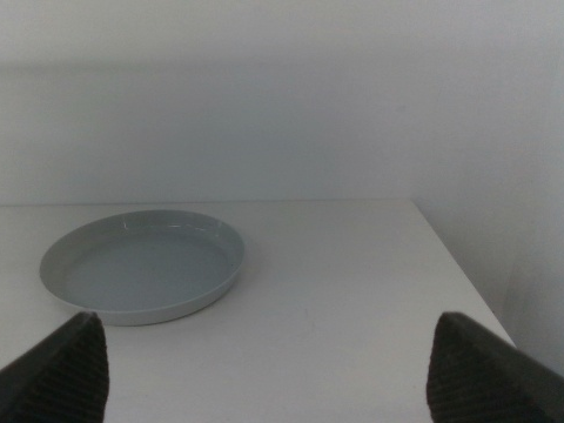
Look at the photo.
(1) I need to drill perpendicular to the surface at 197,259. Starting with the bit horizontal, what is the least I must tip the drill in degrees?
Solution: 89
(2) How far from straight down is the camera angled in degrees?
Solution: 66
